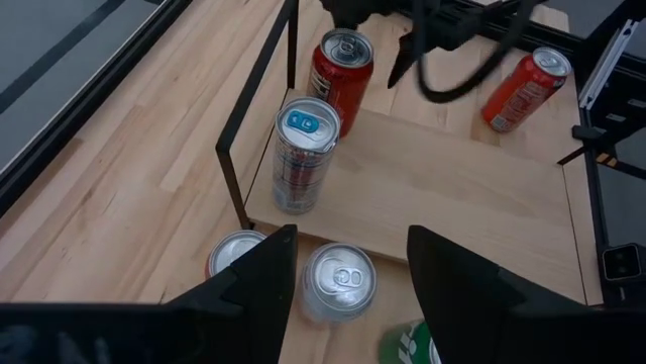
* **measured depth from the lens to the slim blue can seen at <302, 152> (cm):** 25.7
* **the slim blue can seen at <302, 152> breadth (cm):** 4.7
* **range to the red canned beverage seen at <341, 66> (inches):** 12.2
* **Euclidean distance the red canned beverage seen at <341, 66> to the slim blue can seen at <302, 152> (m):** 0.107
